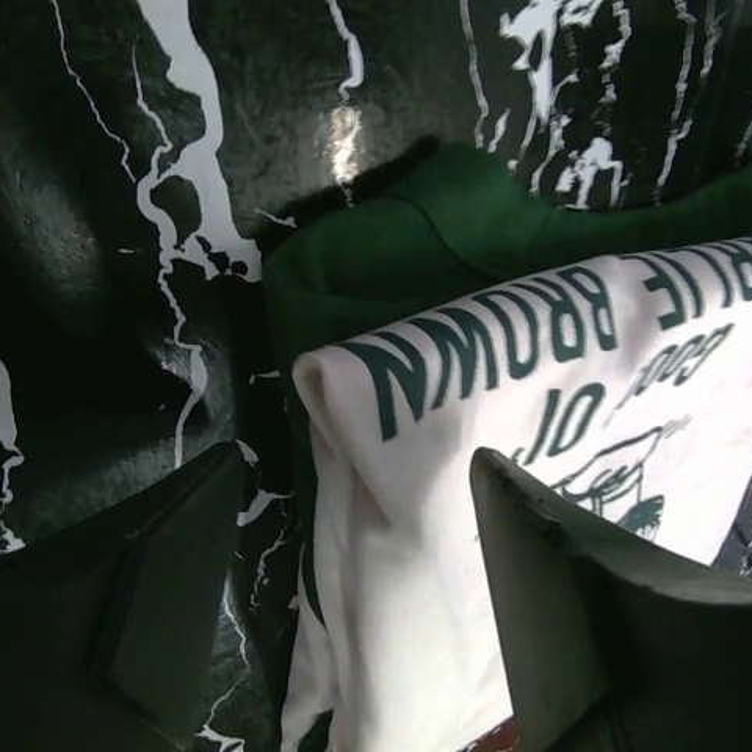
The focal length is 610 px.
The Euclidean distance from the gripper fingertips to the dark green cloth at (453, 231) is 7 cm.
